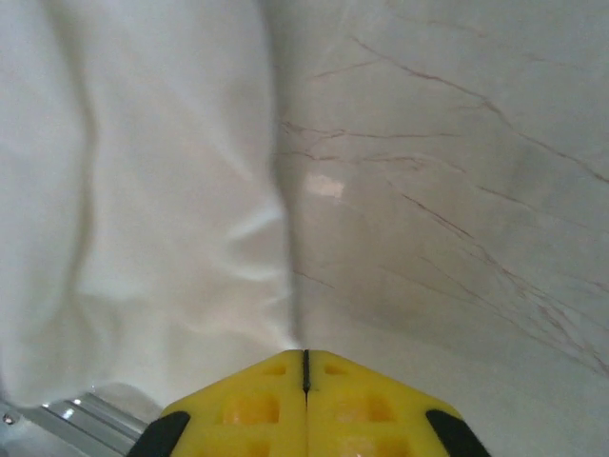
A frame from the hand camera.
Find the distance between pixel <548, 332> and the camera. Roughly is fine. Tell me briefly.
Somewhere near 3 in.

Camera distance of pixel <271, 259>? Roughly is fine. Tell me briefly.
Its depth is about 4 in.

Which one is more in the foreground, pixel <282, 204> or pixel <565, 117>? Tell me briefly.
Pixel <565, 117>, by the look of it.

What's the distance to pixel <199, 151> from the camera position? Roughly is fine. Tell me briefly.
Maybe 4 in.

What's the spatial distance between pixel <196, 222> and pixel <548, 332>? Roughly is fine. Tell me briefly.
Somewhere around 4 in.

